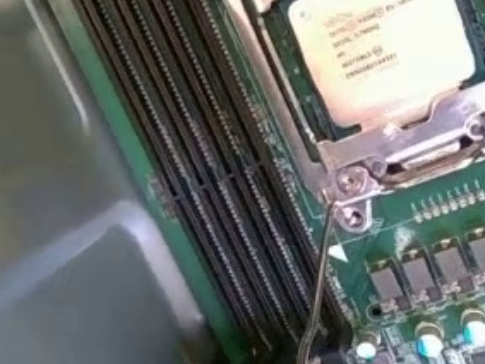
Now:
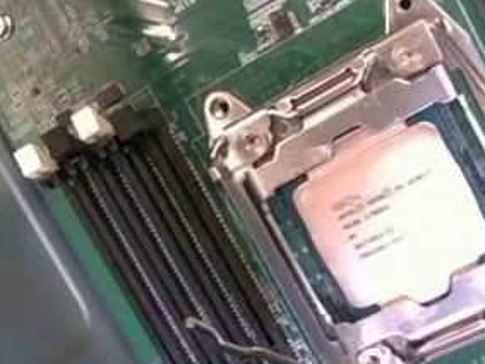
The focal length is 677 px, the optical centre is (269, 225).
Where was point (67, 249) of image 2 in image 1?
[70, 57]
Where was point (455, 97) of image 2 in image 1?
out of view
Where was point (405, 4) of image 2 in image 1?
out of view
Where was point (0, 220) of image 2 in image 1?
[7, 16]
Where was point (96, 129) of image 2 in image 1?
out of view
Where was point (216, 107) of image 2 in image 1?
out of view
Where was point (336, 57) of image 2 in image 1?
out of view
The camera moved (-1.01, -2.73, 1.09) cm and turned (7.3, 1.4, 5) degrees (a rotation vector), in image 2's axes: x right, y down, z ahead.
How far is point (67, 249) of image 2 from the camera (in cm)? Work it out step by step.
In image 1: (70, 57)
Lens distortion: small
With the camera's turn undone = (70, 57) rotated by (-7.3, -1.4, -5) degrees = (46, 163)
Disparity in y = 163 − 249 = -86 px
Pixels from centre = 163 − 225 = -62 px
Depth = (focal length × move down − pixels from centre × move ahead) / disparity = (677 × (-2.73) − (-62) × 1.09) / (-86) = (-1848.21 − (-67.58)) / (-86) = -1780.63 / (-86) = 20.7 cm
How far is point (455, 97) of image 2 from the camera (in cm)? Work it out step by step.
In image 1: out of view, so can't triangulate
Estimated depth ≈ 16.9 cm
